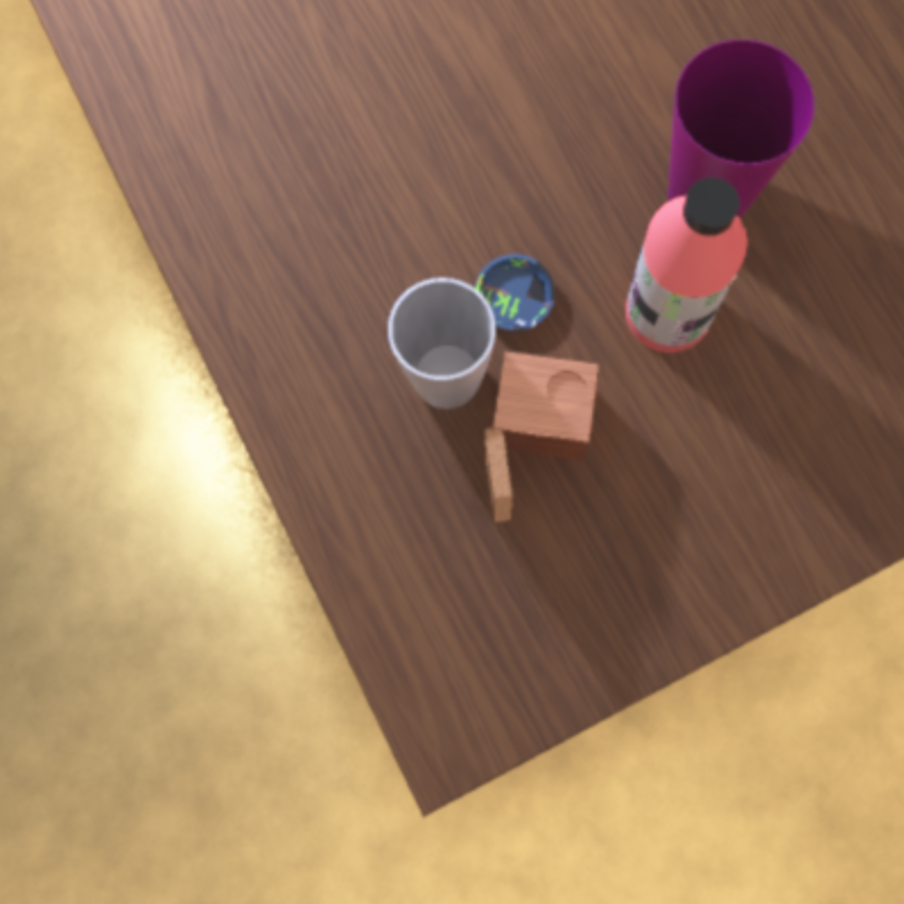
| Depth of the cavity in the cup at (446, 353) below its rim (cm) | 9.8 |
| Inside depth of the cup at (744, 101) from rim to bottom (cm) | 12.8 |
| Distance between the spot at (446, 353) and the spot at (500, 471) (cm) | 13.1 |
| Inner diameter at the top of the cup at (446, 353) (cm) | 6.1 |
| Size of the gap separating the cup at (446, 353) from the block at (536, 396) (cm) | 0.9 |
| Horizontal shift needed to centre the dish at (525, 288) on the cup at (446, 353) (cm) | 7.3 |
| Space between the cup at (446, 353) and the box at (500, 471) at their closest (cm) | 3.2 |
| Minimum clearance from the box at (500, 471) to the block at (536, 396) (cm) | 0.5 |
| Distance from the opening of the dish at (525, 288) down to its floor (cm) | 1.0 |
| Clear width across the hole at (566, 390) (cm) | 2.6 |
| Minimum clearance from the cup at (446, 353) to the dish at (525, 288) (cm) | 2.1 |
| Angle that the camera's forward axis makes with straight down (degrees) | 14 |
